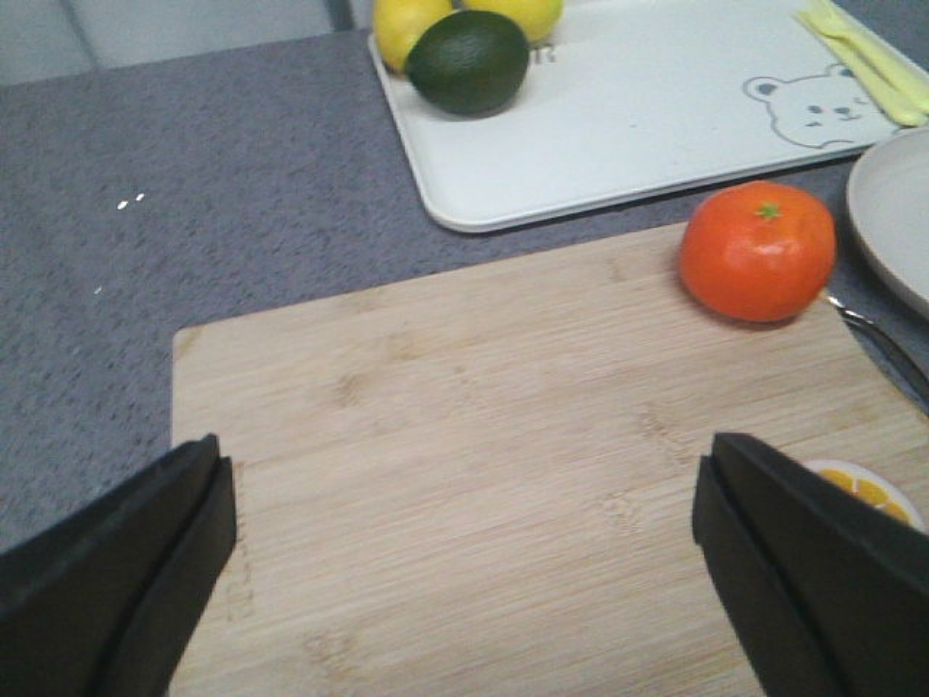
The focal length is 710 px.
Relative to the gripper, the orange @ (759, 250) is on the right.
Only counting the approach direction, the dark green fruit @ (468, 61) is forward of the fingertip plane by 408 millimeters.
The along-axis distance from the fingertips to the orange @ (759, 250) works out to 225 millimeters.
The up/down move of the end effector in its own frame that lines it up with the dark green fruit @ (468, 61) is 65 millimeters up.
